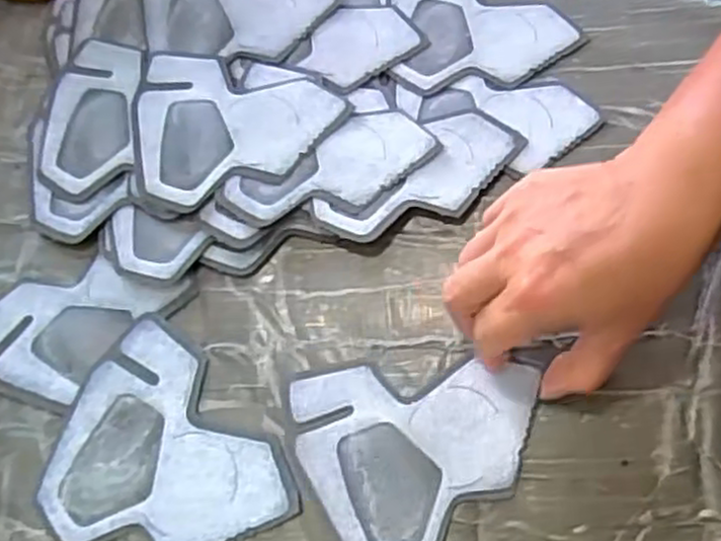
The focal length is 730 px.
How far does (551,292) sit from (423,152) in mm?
144

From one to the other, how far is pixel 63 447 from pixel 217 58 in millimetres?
229

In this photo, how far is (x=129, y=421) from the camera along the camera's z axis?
0.403 meters

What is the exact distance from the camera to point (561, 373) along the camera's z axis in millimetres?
340

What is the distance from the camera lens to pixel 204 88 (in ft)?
1.472

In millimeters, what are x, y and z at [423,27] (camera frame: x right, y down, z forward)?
(40, -153, 448)

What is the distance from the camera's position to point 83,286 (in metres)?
0.434

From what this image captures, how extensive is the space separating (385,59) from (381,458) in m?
0.232

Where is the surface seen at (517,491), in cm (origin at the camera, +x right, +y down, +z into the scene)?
(7.6, 10.4, 35.3)

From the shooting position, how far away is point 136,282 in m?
0.426

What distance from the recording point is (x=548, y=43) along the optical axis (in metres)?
0.433

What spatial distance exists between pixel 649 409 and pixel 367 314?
153mm

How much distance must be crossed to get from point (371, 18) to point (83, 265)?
0.724 ft

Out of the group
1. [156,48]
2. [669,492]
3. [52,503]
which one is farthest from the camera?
[156,48]

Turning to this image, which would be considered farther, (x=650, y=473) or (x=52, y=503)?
(x=52, y=503)

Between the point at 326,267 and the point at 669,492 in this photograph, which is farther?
the point at 326,267

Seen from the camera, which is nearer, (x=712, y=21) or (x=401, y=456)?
(x=401, y=456)

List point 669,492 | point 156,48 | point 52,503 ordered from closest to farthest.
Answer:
point 669,492
point 52,503
point 156,48

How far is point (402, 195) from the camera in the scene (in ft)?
1.339

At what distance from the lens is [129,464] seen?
1.298 feet

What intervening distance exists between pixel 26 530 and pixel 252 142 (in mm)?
218

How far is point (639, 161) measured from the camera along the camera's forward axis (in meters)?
0.303

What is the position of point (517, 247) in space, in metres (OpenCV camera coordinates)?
(0.068, -0.010, 0.310)
